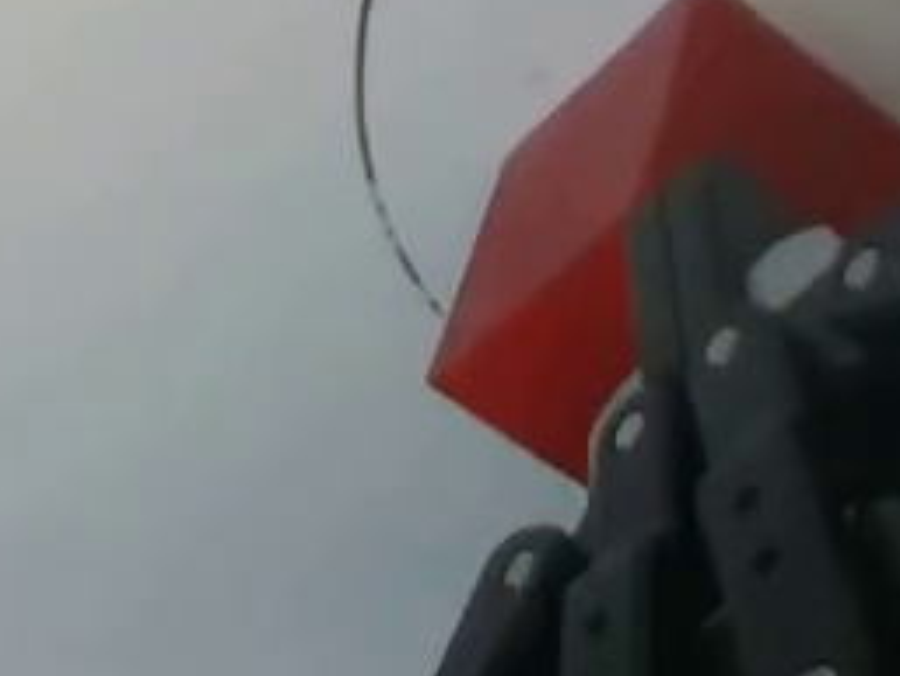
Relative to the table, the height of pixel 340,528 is 0.000 m.
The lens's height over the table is 0.241 m.
